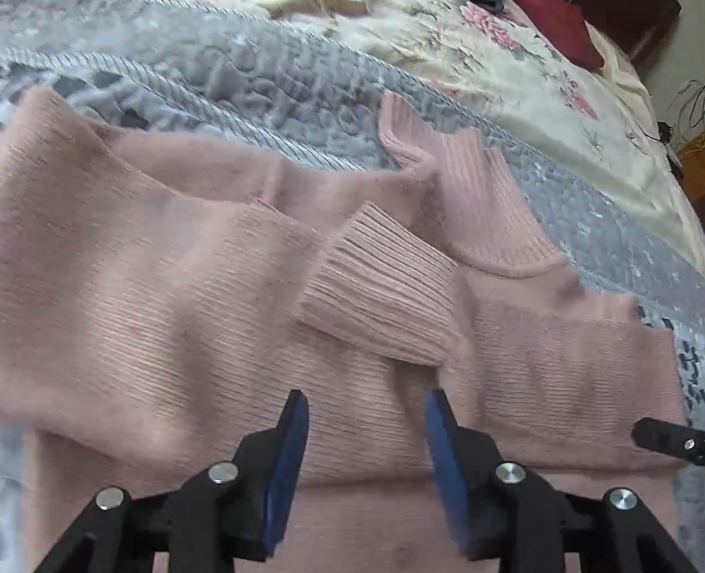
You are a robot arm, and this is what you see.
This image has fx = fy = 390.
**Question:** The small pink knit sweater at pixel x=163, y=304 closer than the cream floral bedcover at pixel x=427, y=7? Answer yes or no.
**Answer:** Yes.

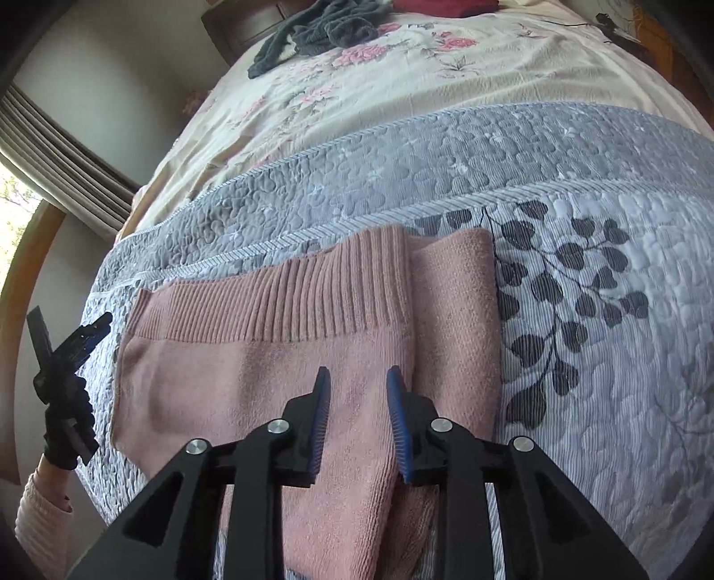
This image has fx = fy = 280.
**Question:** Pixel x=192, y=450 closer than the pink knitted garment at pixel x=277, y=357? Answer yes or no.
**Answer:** Yes.

